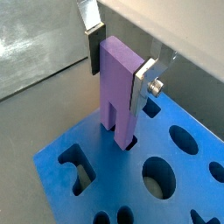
Hey, which is nearer the camera, the spot at pixel (6,205) or the spot at pixel (110,179)?

The spot at pixel (110,179) sits closer.

If I'm looking through this camera, how far away is the spot at pixel (86,124)?

Depth: 215 mm.

How far does the spot at pixel (98,87) lie from the point of view of this shot?

341 mm.

Say the depth of the spot at pixel (203,212).

155 mm.

